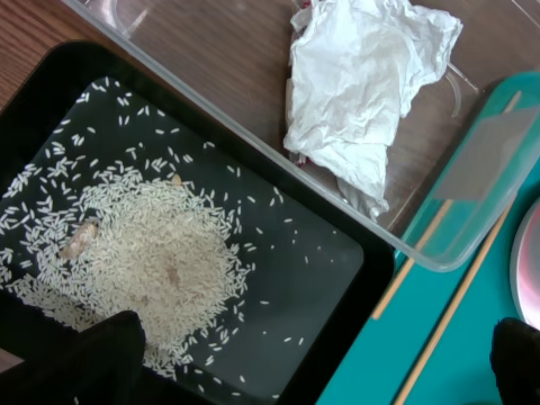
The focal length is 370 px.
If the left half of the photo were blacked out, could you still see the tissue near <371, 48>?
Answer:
yes
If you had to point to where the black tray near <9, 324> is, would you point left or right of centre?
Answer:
left
